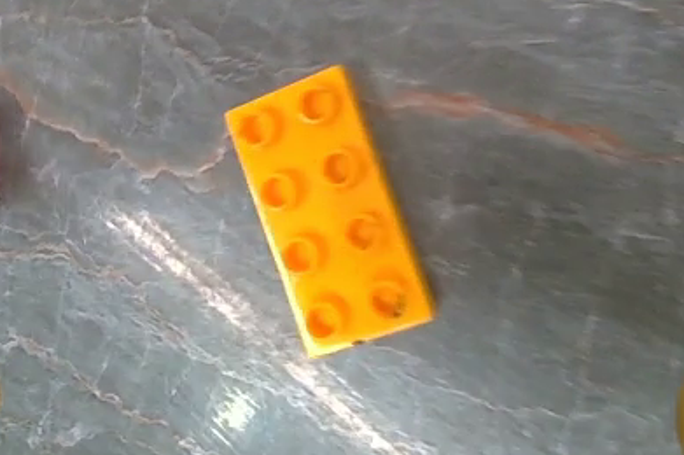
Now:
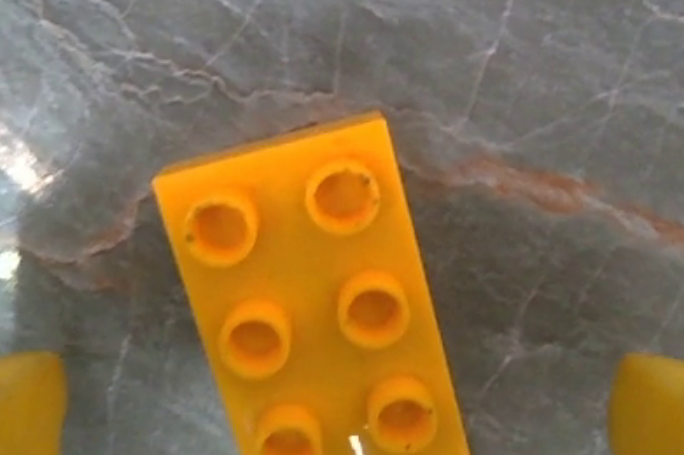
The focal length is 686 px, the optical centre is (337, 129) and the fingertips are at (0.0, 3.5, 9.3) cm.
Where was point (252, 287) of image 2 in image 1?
[274, 159]
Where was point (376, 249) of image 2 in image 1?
[338, 131]
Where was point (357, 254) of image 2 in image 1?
[328, 135]
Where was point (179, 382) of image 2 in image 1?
[252, 246]
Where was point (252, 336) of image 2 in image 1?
[276, 189]
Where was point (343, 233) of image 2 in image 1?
[319, 125]
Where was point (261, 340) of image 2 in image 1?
[281, 190]
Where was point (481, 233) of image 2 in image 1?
[416, 136]
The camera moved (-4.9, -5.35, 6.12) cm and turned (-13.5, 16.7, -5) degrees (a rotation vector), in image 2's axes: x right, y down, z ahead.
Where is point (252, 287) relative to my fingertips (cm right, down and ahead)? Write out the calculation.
Match in image 1: (274, 159)
Lens distortion: small
Corrected for the turn = (274, 159) rotated by (13.5, -16.7, 5) degrees = (61, -25)
Disparity in y = -25 − 287 = -312 px
Pixels from centre = -25 − 129 = -154 px
Depth = (focal length × move down − pixels from centre × move ahead) ÷ disparity = (686 × (-5.35) − (-154) × 6.12) ÷ (-312) = (-3670.1 − (-942.48)) ÷ (-312) = -2727.62 ÷ (-312) = 8.7 cm
Right of the camera = (x − centre x) × depth ÷ focal length = (252 − 337) × 8.7 ÷ 686 = -1.1 cm
Down from the camera = (y − centre y) × depth ÷ focal length = (287 − 129) × 8.7 ÷ 686 = 2.0 cm
Offset = (right, down, depth) − fingertips = (-1.1, 2.0, 8.7) − (0.0, 3.5, 9.3) = (-1.1, -1.5, -0.6) cm
If I closed now, would that point be between the fingertips? maybe
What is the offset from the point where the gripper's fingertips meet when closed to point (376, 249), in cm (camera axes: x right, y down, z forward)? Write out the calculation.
Match in image 1: (338, 131)
Lens distortion: small
Corrected for the turn = (338, 131) rotated by (13.5, -16.7, 5) degrees = (136, -47)
Disparity in y = -47 − 249 = -296 px
Pixels from centre = -47 − 129 = -176 px
Depth = (focal length × move down − pixels from centre × move ahead) ÷ disparity = (686 × (-5.35) − (-176) × 6.12) ÷ (-296) = (-3670.1 − (-1077.12)) ÷ (-296) = -2592.98 ÷ (-296) = 8.8 cm
Right of the camera = (x − centre x) × depth ÷ focal length = (376 − 337) × 8.8 ÷ 686 = 0.5 cm
Down from the camera = (y − centre y) × depth ÷ focal length = (249 − 129) × 8.8 ÷ 686 = 1.5 cm
Offset = (right, down, depth) − fingertips = (0.5, 1.5, 8.8) − (0.0, 3.5, 9.3) = (0.5, -2.0, -0.5) cm
If I closed now, would that point be between the fingertips? no
